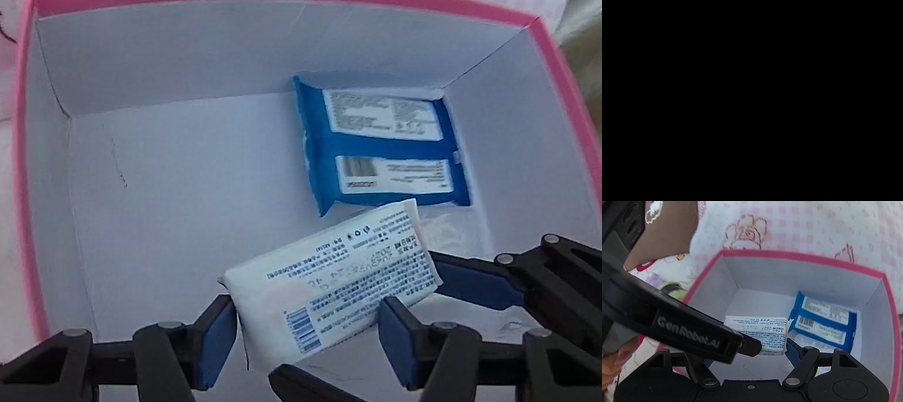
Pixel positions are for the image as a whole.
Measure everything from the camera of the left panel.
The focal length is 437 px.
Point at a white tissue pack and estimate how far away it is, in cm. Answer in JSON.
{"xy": [330, 290], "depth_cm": 14.9}
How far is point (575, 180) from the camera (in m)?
0.235
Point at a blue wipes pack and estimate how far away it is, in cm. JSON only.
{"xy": [385, 147], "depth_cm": 26.5}
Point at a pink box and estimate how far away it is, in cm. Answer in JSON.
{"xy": [27, 170], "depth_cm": 11.3}
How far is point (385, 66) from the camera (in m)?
0.268
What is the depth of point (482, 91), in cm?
29.3
